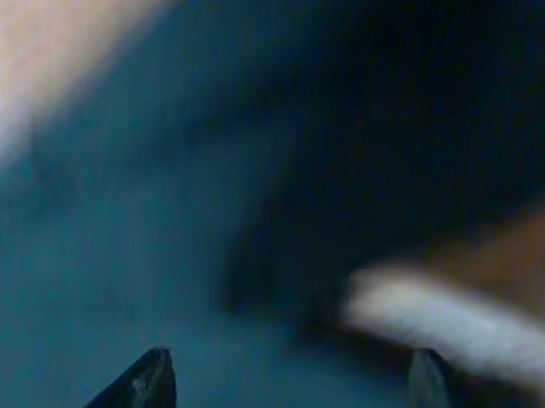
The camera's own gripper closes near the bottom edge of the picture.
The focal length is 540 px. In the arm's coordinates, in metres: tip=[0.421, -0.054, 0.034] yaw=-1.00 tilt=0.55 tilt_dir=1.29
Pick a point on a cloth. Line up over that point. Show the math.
Cloth: pixel (368, 92)
Spot straight below the gripper: (356, 329)
Error right in the image ≈ 0.003 m
Error up in the image ≈ 0.058 m
Image right, in the arm's axes = (cos(yaw), sin(yaw)) = (cos(-1.00), sin(-1.00)) = (0.540, -0.841)
Image up, in the arm's axes = (-sin(yaw), cos(yaw)) = (0.841, 0.540)
Move = error right × image right + error up × image up = 0.003 × (0.540, -0.841) + 0.058 × (0.841, 0.540) = (0.050, 0.029) m
Goal = tip + move = (0.421, -0.054) + (0.050, 0.029) = (0.471, -0.025) m
Distance to move = √(0.050² + 0.029²) = 0.058 m
Lined up already (within 0.02 m)? 0.058 ≥ 0.02, so no
